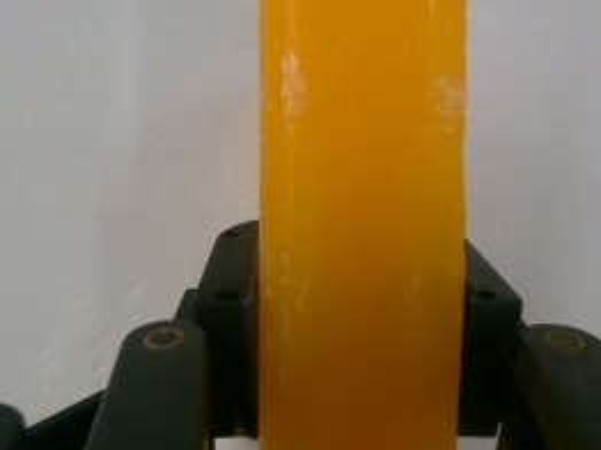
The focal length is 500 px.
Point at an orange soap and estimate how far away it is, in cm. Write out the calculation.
Pixel: (361, 255)
Edge pixels: (260, 275), (462, 275)
Apparent span = 462 − 260 = 202 px
Actual span ≈ 3.2 cm
Depth = focal length × actual span / apparent span = 500 × 3.2 / 202 = 7.9 cm
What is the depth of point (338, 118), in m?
0.075
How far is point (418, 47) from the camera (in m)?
0.075
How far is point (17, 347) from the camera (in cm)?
12.9
